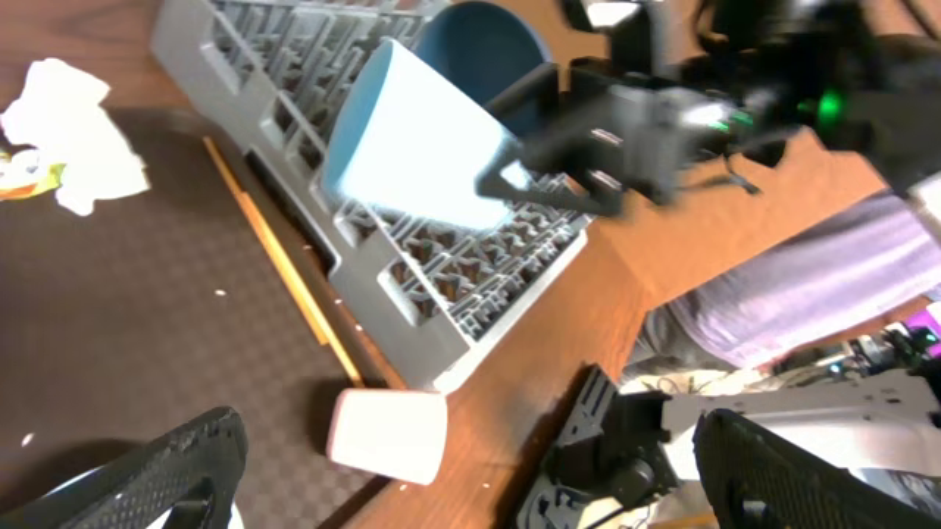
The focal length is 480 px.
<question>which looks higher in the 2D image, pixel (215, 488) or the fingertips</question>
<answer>The fingertips.</answer>
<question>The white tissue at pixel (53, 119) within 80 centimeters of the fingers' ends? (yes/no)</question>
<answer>Yes.</answer>
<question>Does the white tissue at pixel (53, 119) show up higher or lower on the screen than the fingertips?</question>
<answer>Higher.</answer>
